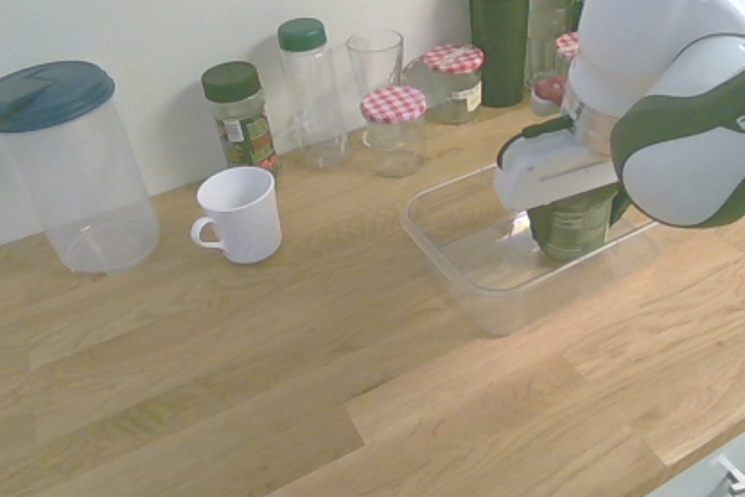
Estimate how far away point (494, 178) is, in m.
0.647
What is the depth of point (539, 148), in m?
0.599
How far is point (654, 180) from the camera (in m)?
0.444
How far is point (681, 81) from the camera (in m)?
0.454
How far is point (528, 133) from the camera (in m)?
0.587
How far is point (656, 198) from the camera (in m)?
0.452
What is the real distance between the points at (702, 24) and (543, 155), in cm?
16.9
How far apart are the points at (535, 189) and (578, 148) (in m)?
0.055
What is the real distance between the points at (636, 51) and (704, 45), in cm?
4.6
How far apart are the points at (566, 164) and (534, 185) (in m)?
0.034
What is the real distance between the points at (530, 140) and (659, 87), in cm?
15.0
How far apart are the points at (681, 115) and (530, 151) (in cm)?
19.0
